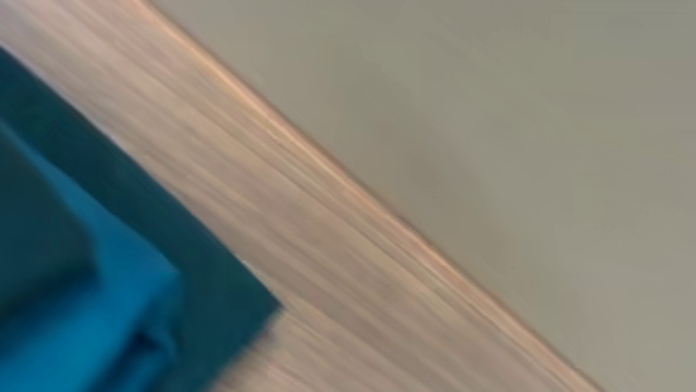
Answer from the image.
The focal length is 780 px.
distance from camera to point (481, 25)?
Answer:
39.4 centimetres
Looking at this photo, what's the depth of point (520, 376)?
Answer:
55.5 centimetres
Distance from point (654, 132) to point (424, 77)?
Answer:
12.8 centimetres
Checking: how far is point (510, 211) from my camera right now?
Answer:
48.8 centimetres
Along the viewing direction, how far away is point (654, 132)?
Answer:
39.3 centimetres
